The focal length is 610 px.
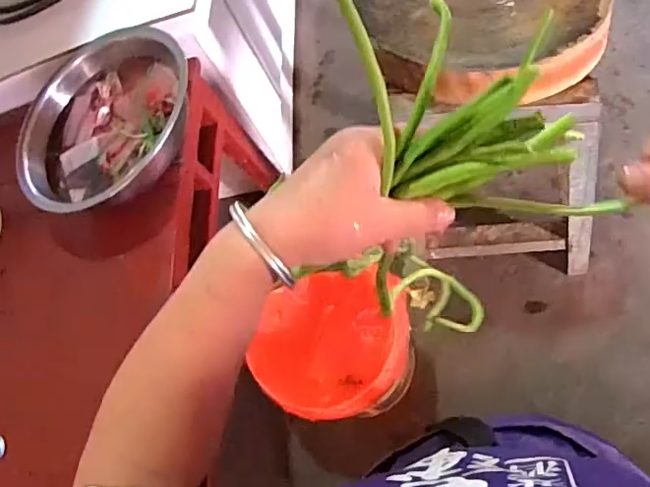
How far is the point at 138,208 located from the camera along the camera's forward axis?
96.8 centimetres

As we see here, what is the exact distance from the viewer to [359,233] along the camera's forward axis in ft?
1.096

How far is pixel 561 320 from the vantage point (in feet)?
4.308

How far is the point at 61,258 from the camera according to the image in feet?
3.184

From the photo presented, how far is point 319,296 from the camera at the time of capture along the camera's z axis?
1.195 m

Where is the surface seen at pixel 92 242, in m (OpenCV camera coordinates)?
(-0.392, -0.006, 0.962)

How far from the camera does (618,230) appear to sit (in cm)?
130.9

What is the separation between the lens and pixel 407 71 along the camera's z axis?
0.833m

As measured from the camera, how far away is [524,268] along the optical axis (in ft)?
4.621

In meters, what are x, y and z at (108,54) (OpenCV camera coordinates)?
(-0.394, -0.334, 0.995)

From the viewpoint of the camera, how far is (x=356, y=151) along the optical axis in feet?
1.105
